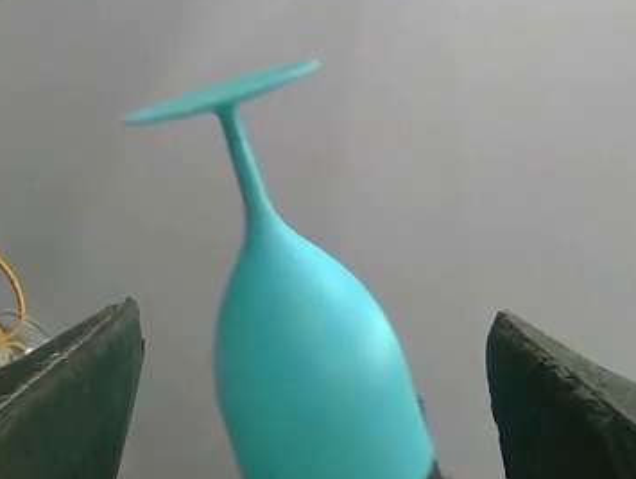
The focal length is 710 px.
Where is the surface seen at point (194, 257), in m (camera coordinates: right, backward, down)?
(-0.165, -0.944, 0.023)

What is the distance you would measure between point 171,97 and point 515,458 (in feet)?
2.841

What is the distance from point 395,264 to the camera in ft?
2.878

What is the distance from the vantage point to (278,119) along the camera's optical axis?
0.877 meters

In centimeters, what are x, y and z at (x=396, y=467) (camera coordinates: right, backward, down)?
(3.0, -27.1, 8.7)

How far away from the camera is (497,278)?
0.855 metres

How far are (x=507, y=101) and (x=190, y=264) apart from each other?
1.501 ft

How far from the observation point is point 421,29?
2.702 ft

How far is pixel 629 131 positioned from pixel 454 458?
1.484 feet

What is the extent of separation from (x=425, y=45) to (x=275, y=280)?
63.1 cm

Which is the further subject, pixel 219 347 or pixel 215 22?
pixel 215 22

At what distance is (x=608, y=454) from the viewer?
70mm

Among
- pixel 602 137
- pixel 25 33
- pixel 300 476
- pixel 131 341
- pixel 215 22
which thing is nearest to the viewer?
pixel 131 341

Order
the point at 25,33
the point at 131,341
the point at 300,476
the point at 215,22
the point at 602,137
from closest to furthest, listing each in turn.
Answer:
the point at 131,341 → the point at 300,476 → the point at 602,137 → the point at 215,22 → the point at 25,33

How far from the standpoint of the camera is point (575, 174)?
814 millimetres

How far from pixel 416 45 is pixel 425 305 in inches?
12.45

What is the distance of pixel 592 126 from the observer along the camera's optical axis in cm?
80.1

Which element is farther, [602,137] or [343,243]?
[343,243]

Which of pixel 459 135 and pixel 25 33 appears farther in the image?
pixel 25 33

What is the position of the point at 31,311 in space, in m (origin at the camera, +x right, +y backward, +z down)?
(-0.411, -1.008, 0.102)

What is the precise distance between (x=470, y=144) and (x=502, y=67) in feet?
0.315

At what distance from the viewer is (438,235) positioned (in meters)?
0.860

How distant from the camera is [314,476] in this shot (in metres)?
0.260
